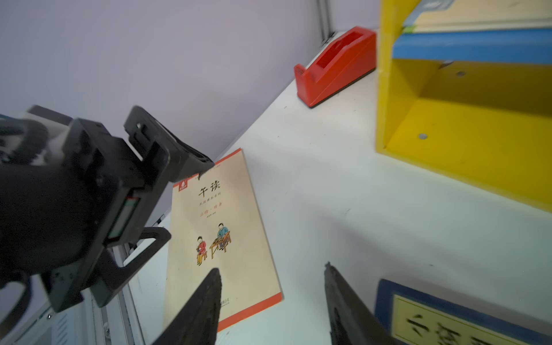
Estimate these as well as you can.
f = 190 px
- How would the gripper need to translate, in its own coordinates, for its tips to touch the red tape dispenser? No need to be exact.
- right: 0.14 m, then up: 0.09 m, then forward: 0.34 m
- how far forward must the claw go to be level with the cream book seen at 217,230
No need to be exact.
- 0.17 m
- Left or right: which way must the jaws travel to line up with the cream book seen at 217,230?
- left
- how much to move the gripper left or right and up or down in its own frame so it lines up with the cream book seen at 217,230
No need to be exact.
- left: 0.09 m, then down: 0.13 m
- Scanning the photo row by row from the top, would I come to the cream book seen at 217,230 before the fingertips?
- yes
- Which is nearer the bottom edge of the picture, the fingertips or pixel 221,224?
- the fingertips
